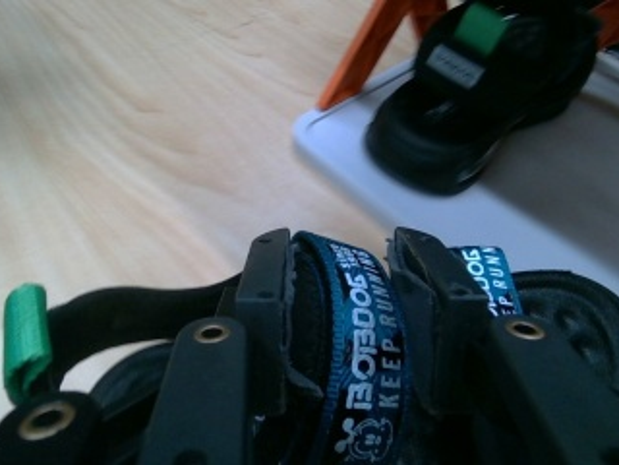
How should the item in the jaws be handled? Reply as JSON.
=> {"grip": "hold firmly but gently", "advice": "keep the jaws closed while lifting and avoid snagging the loose straps"}
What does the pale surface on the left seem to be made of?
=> Light wood or wood-effect laminate
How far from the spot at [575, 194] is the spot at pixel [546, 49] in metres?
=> 0.089
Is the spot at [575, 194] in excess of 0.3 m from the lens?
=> No.
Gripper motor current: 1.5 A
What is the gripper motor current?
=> 1.5 A
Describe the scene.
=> A black gripper is holding a dark item with a printed blue strap above a pale wood-grain surface. At the upper right, a similar dark item with a green tab rests on a whitish panel beside orange supports.
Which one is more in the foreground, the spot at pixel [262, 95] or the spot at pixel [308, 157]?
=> spot at pixel [308, 157]
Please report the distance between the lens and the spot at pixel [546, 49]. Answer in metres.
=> 0.211
